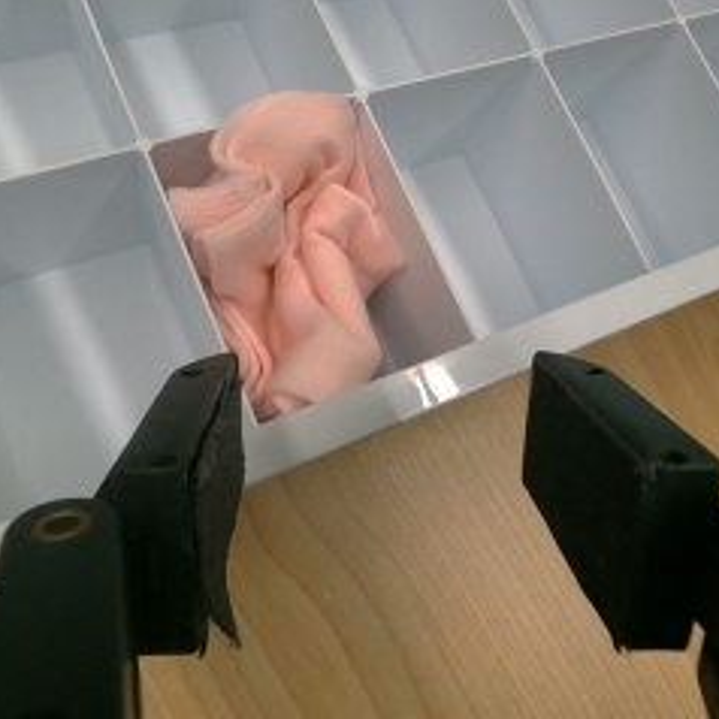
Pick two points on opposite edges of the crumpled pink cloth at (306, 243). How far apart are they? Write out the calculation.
Physical span ≈ 5.2 cm
Opposite edges: (203, 282), (381, 215)
Span in pixels = sqrt((381 - 203)^2 + (282 - 215)^2) = 190 px
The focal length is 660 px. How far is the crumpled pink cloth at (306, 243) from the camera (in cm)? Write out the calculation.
Distance from the camera = focal length * physical span / span in pixels = 660 * 5.2 / 190 = 18.1 cm
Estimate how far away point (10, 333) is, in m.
0.19
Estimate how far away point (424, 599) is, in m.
0.20
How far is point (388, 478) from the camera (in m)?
0.20
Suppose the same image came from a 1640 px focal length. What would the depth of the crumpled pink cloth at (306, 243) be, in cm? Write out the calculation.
Distance from the camera = focal length * physical span / span in pixels = 1640 * 5.2 / 190 = 44.9 cm
